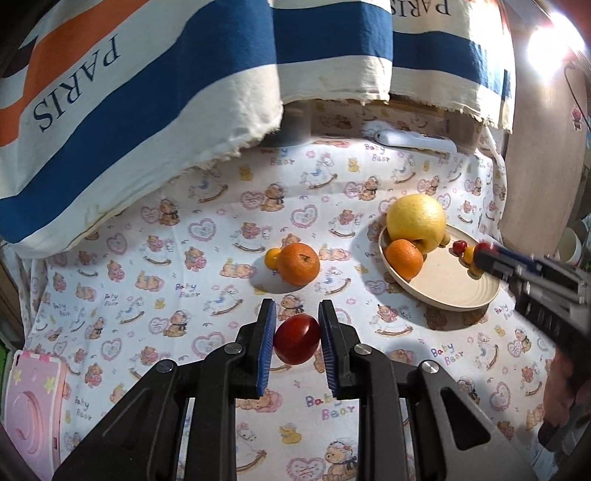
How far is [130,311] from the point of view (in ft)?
0.753

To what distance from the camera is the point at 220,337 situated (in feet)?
0.692

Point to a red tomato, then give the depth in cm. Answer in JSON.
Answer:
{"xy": [297, 344], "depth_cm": 10.1}

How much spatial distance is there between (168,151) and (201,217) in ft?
0.373

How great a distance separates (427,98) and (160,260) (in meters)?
0.439

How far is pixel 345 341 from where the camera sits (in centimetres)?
8.3

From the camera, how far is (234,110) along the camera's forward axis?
0.119 meters

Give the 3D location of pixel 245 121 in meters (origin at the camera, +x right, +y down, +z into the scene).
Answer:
(-0.031, -0.079, 0.125)

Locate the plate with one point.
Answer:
(442, 295)

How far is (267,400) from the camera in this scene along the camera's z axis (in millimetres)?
159

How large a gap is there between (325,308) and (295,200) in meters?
0.192

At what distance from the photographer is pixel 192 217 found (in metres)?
0.256

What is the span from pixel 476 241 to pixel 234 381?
0.391 metres

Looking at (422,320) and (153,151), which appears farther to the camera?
(422,320)

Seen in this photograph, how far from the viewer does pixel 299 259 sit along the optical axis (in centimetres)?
24.9

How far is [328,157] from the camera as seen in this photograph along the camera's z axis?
25.5 centimetres

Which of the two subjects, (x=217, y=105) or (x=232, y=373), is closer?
(x=232, y=373)

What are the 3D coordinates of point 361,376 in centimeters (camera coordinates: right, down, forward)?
(2.3, 4.4, 6.6)
